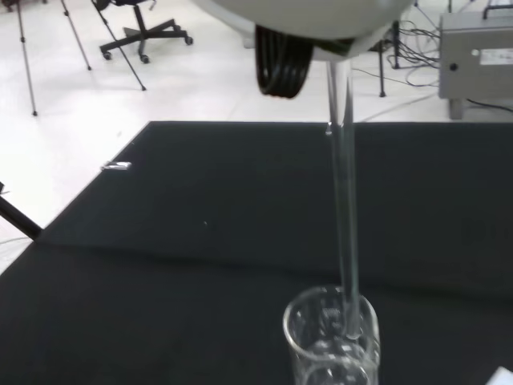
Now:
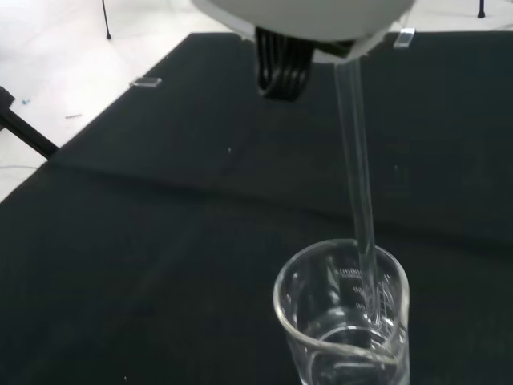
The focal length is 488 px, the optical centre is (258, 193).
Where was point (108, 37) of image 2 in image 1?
[34, 114]
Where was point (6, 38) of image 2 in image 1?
out of view
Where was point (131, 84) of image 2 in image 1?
[102, 168]
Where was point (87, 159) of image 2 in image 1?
[74, 237]
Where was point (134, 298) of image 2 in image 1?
[145, 353]
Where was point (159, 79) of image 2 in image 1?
[129, 163]
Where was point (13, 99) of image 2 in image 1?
[3, 186]
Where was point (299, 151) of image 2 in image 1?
[265, 221]
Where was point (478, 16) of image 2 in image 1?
[381, 95]
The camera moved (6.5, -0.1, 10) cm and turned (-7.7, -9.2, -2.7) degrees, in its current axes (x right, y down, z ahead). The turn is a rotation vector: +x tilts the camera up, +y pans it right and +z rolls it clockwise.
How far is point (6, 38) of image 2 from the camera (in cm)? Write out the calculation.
In image 1: out of view, so can't triangulate
Depth: about 319.2 cm
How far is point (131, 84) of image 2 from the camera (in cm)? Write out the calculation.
In image 1: (102, 168)
Lens distortion: small
Corrected for the turn = (102, 168) rotated by (7.7, 9.2, 2.7) degrees = (186, 98)
Shift in x = 186 - 131 = 55 px
Pixels from centre = 186 - 258 = -72 px
Depth = (focal length * move right - pixels from centre * move ahead) / shift = (488 * 6.5 - (-72) * 10) / 55 = (3172 - (-720)) / 55 = 3892 / 55 = 70.8 cm
